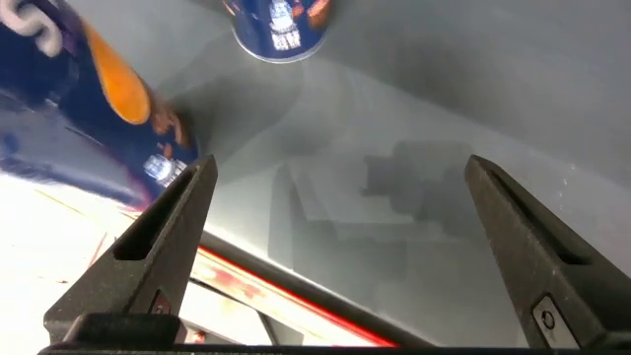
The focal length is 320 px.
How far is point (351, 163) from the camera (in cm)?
19.9
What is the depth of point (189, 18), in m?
0.231
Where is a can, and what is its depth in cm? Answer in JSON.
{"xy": [279, 26], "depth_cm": 18.2}
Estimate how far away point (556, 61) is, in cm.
22.1
